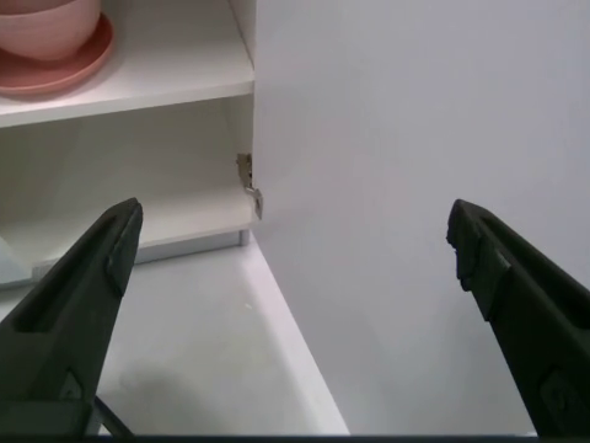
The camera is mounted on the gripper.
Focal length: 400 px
The surface at <412, 214> is at a depth of 0.265m.
The surface at <266, 415> is at a depth of 0.642m.
The surface at <457, 64> is at a depth of 0.195m.
The surface at <557, 252> is at a depth of 0.182m.
The surface at <274, 419> is at a depth of 0.640m.
The surface at <143, 133> is at a depth of 0.762m.
The surface at <296, 385> sits 0.671m from the camera.
The vector from the surface at <412, 214> to the surface at <143, 133> has a length of 0.646m.
